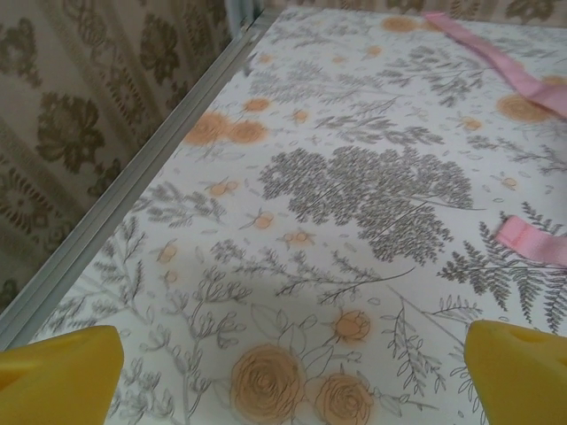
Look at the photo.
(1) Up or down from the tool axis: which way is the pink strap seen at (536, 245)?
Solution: down
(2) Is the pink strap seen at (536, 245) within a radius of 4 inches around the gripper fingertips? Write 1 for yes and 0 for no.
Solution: 0
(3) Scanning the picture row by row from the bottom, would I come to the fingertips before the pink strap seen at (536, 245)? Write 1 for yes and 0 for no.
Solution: 1
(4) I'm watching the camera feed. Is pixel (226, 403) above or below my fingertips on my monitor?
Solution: below
